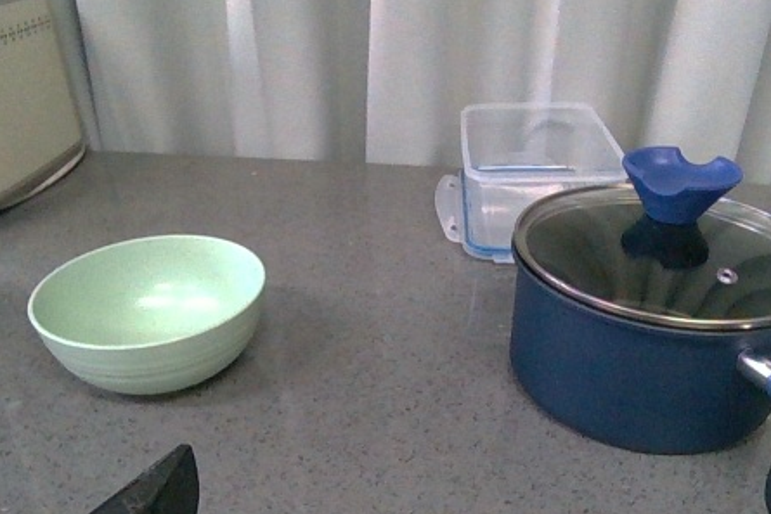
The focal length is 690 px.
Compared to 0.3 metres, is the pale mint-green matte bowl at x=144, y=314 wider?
no
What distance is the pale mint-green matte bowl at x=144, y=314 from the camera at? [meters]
0.464 metres
